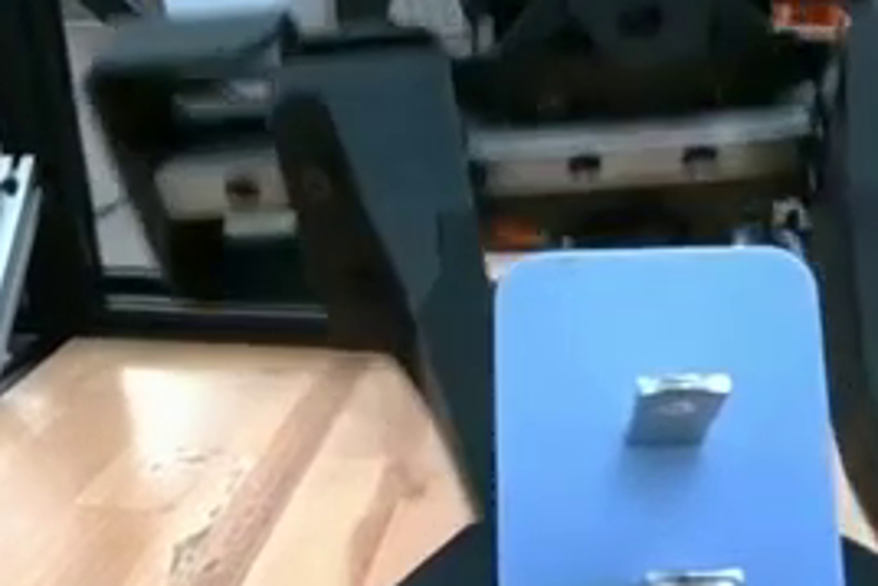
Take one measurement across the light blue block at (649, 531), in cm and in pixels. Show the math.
Real span ~ 2.8 cm
Endpoints: (500, 536), (837, 526)
Span in the image = sqrt((837 - 500)**2 + (536 - 526)**2) = 337 px
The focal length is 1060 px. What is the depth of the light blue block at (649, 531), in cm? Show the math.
Depth = focal length * real span / span in the image = 1060 * 2.8 / 337 = 8.8 cm
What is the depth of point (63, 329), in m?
0.630
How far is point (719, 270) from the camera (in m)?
0.093
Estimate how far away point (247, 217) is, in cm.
19.1
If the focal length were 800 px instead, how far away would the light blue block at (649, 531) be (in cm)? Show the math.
Depth = focal length * real span / span in the image = 800 * 2.8 / 337 = 6.6 cm
